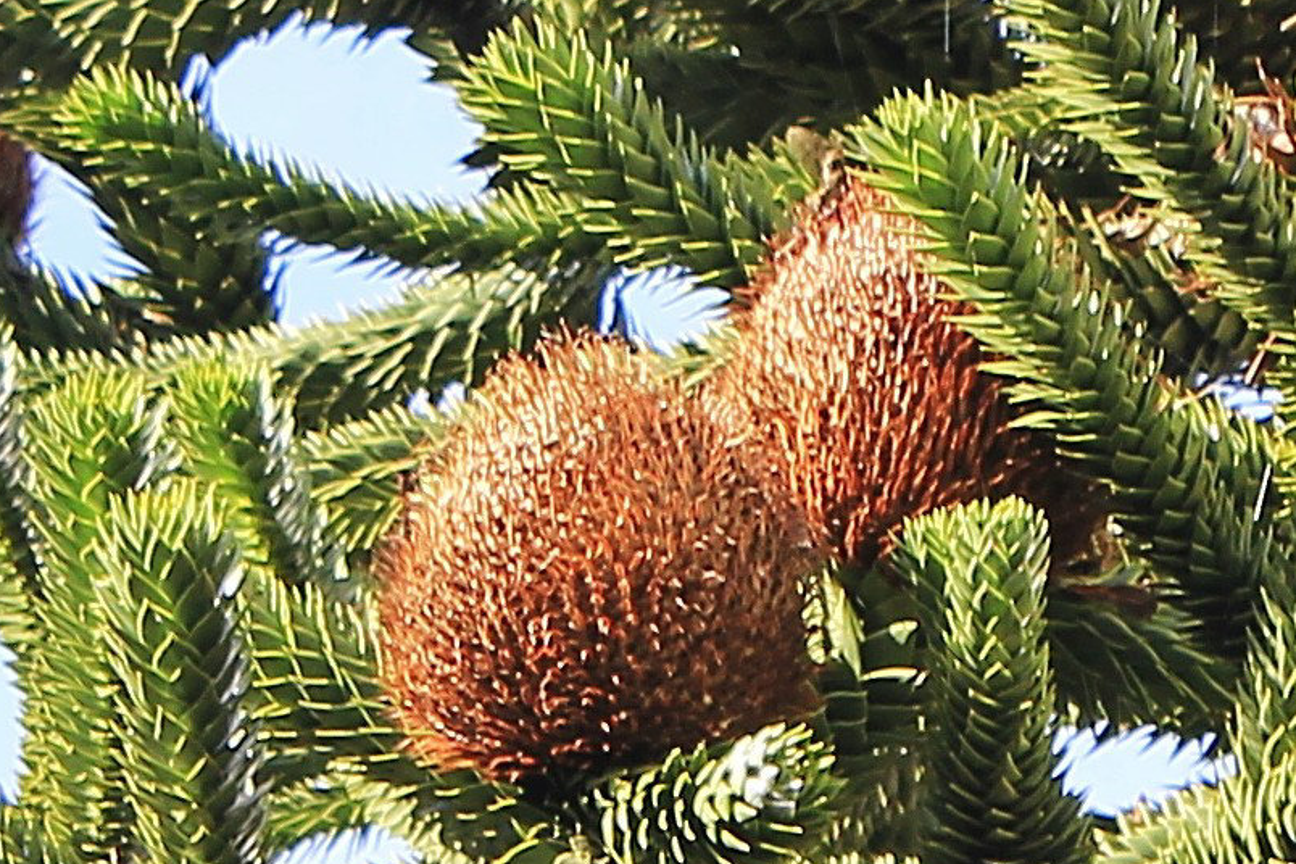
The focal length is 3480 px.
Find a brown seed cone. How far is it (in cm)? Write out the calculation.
Position in the image: (590, 577)
Edge pixels: (397, 713), (761, 455)
Size in pixels = sqrt((761 - 397)^2 + (713 - 455)^2) = 446 px
Physical size: about 14.5 cm
Depth = focal length * physical size / size in pixels = 3480 * 14.5 / 446 = 113.1 cm
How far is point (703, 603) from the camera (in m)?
1.117
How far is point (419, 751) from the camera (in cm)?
116.3
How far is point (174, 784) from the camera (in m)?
1.126
